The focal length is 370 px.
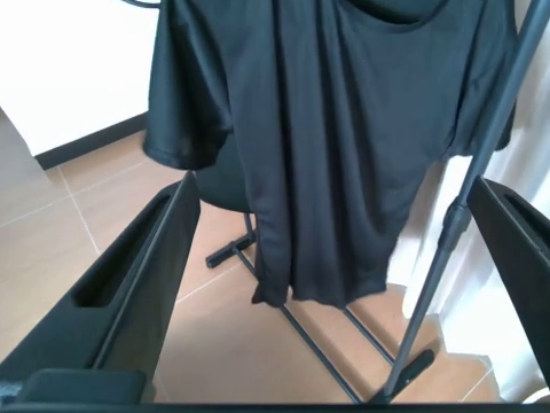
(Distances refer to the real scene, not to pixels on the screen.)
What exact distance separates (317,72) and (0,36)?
1692 millimetres

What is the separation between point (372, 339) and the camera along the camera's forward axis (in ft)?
3.820

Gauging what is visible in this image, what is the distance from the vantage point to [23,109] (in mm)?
1746

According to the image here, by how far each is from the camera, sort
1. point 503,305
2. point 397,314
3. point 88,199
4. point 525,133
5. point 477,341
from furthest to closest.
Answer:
point 88,199 → point 397,314 → point 477,341 → point 503,305 → point 525,133

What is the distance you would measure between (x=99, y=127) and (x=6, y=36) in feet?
1.685

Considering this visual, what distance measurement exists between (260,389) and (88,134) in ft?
5.019

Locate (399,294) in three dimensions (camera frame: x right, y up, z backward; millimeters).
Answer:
(447, -313, -1269)

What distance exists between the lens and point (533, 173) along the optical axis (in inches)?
23.83

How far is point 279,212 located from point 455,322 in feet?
2.605

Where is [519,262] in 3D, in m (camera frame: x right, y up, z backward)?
(0.077, -0.017, -0.107)

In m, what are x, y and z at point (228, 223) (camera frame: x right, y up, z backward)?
(-0.187, -0.070, -1.566)

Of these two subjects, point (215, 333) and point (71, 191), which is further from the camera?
point (71, 191)

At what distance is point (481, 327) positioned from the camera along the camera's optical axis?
96.8cm

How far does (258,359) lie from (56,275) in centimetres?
82.3

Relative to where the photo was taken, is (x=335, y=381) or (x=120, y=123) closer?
(x=335, y=381)

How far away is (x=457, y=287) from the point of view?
1.004 metres

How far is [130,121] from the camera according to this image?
6.558 ft

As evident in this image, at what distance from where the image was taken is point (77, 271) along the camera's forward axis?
56.08 inches

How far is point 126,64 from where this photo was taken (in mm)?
1834

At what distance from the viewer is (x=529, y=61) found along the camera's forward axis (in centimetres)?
31.7

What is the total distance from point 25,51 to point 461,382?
81.67 inches

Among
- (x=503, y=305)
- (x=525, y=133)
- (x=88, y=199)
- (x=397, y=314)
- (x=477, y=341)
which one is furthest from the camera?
(x=88, y=199)

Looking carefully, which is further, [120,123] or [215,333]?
[120,123]
